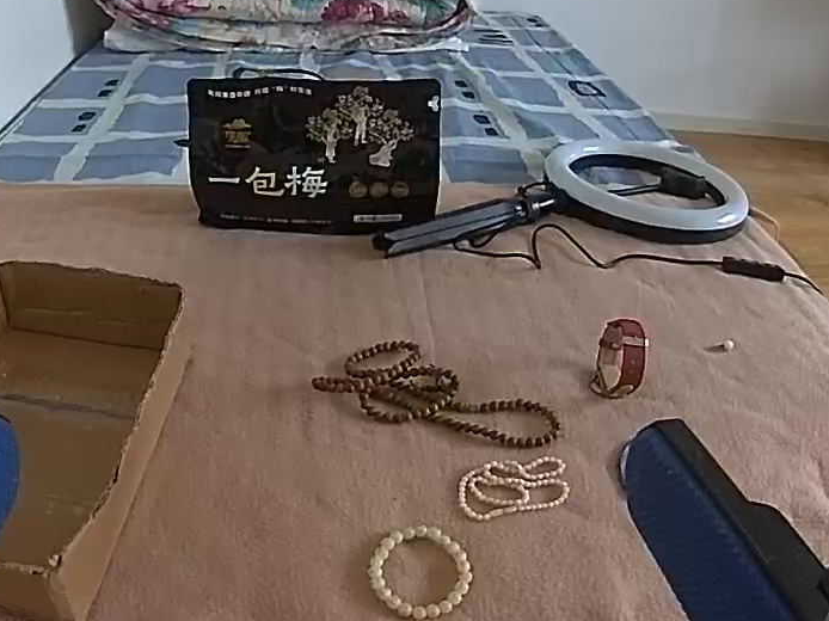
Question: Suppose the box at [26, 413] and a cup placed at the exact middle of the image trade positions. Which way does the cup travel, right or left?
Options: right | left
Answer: left

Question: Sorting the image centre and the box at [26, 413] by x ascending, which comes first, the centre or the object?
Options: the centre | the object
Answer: the object

